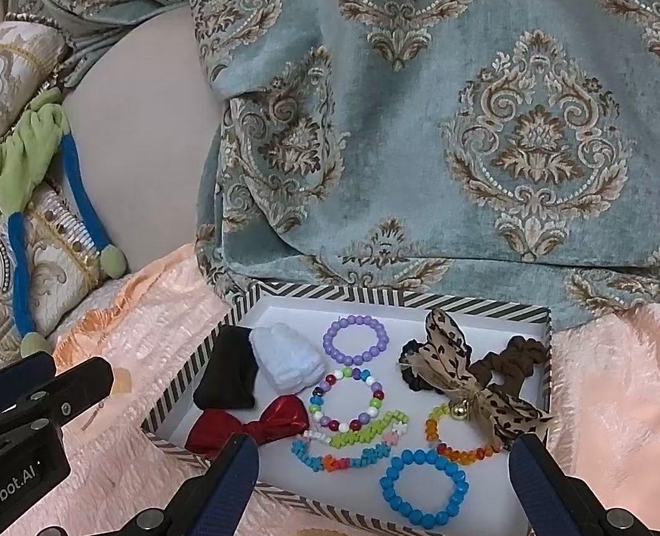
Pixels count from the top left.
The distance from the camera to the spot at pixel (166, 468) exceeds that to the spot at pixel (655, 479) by 124 mm.
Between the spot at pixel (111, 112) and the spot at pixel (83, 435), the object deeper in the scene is the spot at pixel (111, 112).
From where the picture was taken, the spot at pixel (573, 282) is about 363 mm away.
